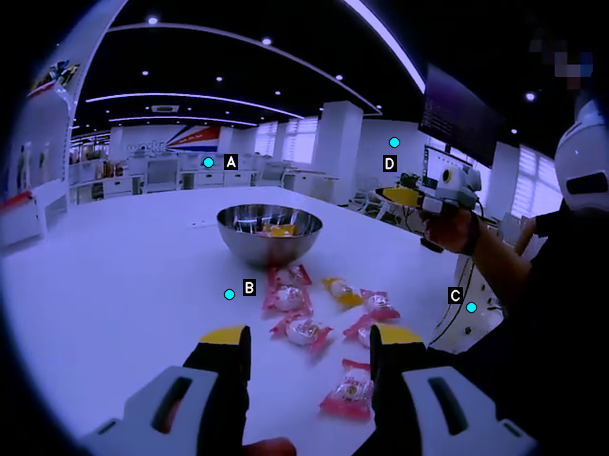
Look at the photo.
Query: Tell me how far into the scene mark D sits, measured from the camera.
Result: It's about 4.41 meters away.
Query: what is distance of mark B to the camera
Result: Roughly 0.28 meters from the viewpoint.
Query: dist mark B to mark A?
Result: I'd say 2.38 meters.
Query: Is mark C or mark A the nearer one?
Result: Mark C sits closer.
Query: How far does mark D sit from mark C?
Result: Roughly 4.24 meters in a straight line.
